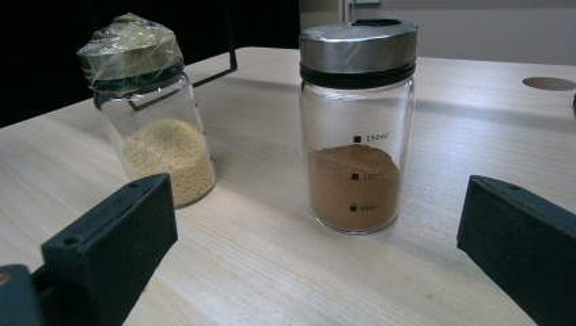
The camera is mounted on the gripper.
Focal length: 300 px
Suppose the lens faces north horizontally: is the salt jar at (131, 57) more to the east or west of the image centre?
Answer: West.
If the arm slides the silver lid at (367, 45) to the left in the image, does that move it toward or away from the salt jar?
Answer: Toward.
